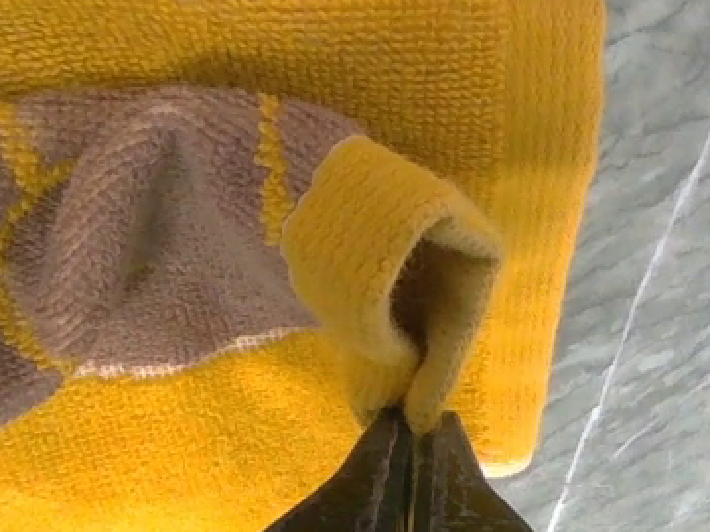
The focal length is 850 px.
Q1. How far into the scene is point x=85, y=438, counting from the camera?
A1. About 143 millimeters.

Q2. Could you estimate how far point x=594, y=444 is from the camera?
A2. About 221 millimeters.

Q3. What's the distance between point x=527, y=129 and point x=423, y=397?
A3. About 43 millimeters.

